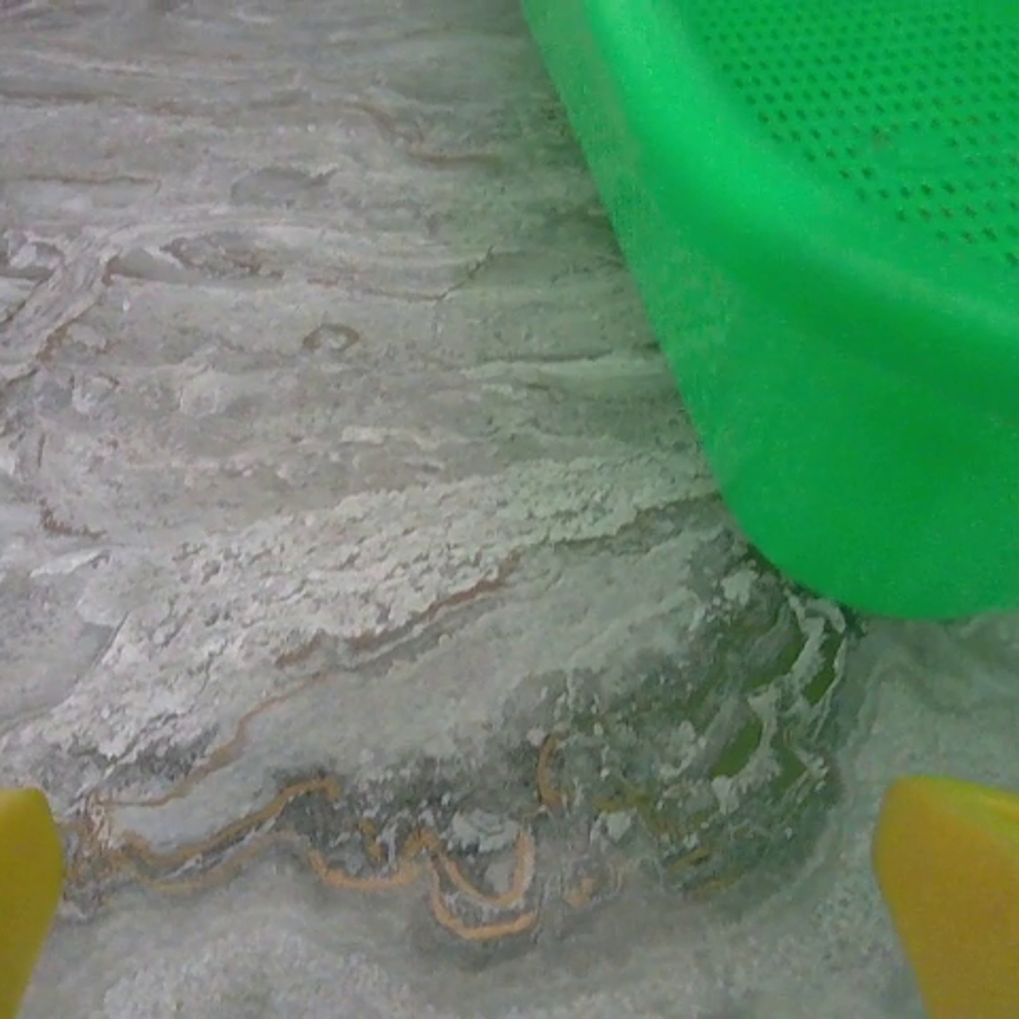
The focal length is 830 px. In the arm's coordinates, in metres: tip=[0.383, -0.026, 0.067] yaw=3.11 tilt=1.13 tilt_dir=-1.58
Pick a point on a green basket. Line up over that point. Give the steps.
Green basket: at (873, 117)
Going straight down, the gripper lands at: (479, 931)
Error right in the image ≈ 0.137 m
Error up in the image ≈ 0.242 m
Image right, in the arm's axes = (cos(yaw), sin(yaw)) = (cos(3.11), sin(3.11)) = (-1.000, 0.032)
Image up, in the arm's axes = (-sin(yaw), cos(yaw)) = (-0.032, -1.000)
Move = error right × image right + error up × image up = 0.137 × (-1.000, 0.032) + 0.242 × (-0.032, -1.000) = (-0.145, -0.238) m
Goal = tip + move = (0.383, -0.026) + (-0.145, -0.238) = (0.238, -0.264) m
Length of the move = √((-0.145)² + (-0.238)²) = 0.279 m
Lined up before the move (within 0.02 m)? 0.279 ≥ 0.02, so no
